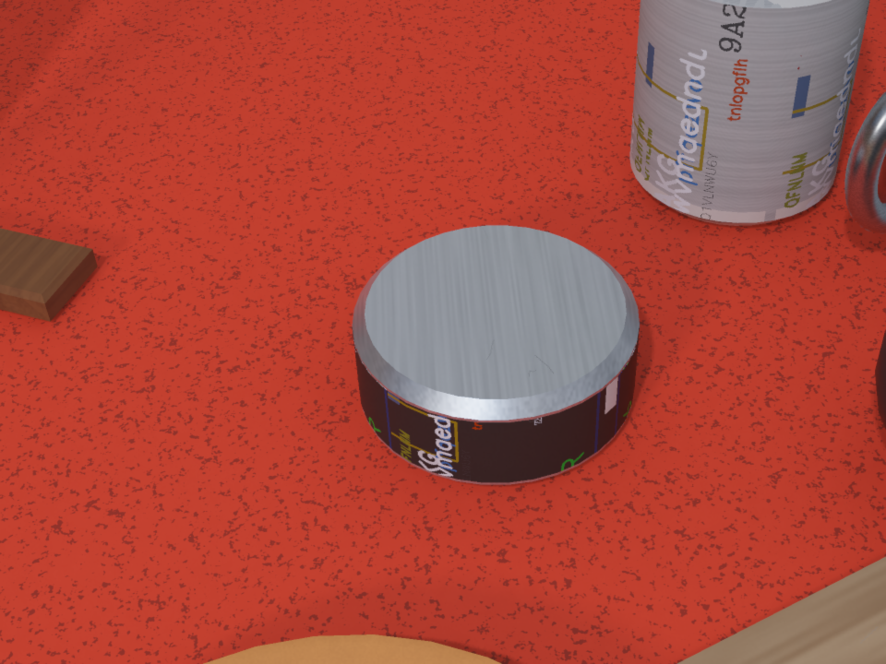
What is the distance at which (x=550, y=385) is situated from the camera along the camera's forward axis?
0.371 m

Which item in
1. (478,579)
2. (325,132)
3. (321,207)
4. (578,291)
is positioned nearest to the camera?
(478,579)

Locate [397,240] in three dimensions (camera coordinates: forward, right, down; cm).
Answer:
(47.7, -1.6, -3.3)

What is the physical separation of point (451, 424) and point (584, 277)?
0.067 m

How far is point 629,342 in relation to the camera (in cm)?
38.6

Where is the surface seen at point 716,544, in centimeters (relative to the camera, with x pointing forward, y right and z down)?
(37.3, 7.6, 5.9)

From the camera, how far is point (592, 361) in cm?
37.8

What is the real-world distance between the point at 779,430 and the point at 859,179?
8.2 centimetres

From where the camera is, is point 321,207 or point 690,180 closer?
point 690,180

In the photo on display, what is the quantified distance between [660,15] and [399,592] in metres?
0.204

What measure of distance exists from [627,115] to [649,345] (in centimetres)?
13.2

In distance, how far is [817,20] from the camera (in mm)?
416

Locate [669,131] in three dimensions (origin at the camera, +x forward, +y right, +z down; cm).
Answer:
(45.6, 7.7, -6.8)

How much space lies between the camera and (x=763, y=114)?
1.433 ft

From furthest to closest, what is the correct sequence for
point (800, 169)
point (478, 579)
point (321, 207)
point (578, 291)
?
point (321, 207) > point (800, 169) > point (578, 291) > point (478, 579)

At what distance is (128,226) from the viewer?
0.489 m

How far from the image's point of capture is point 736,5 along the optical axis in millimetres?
413

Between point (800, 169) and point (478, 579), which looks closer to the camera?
point (478, 579)

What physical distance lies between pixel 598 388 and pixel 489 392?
0.031m

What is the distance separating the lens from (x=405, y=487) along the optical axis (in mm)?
392

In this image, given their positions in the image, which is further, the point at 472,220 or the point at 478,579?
the point at 472,220

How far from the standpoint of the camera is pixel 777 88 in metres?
0.430
